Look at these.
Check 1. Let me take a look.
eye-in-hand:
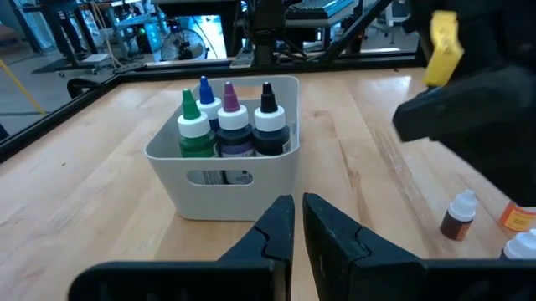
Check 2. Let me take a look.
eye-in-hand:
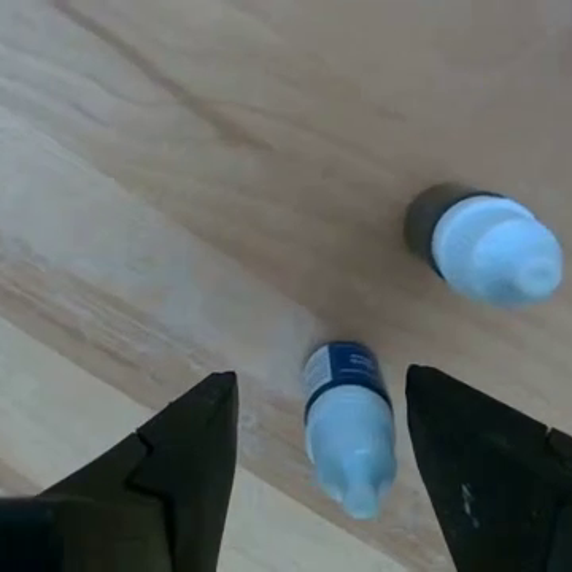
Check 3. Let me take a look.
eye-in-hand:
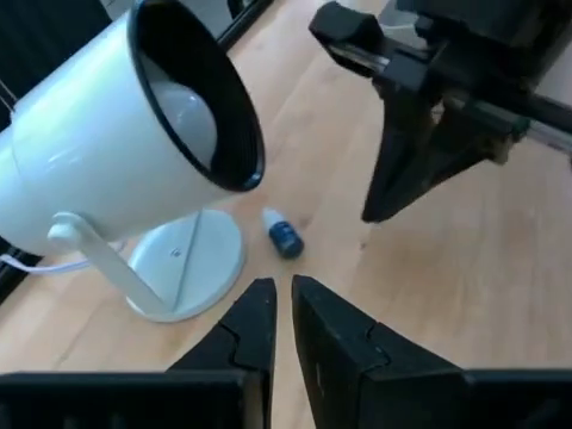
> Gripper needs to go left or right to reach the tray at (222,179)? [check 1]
From what I can see, left.
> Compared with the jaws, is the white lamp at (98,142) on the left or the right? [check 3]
From what I can see, left.
